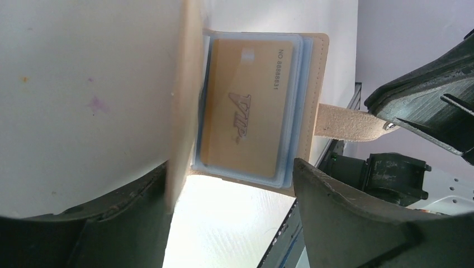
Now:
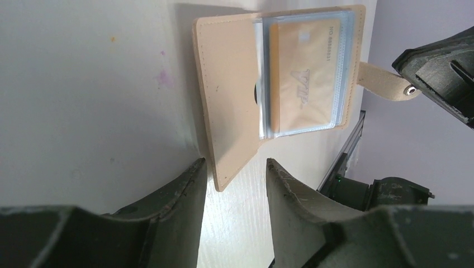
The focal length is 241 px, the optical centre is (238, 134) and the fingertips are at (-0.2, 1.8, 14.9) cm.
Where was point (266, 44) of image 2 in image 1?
[208, 57]
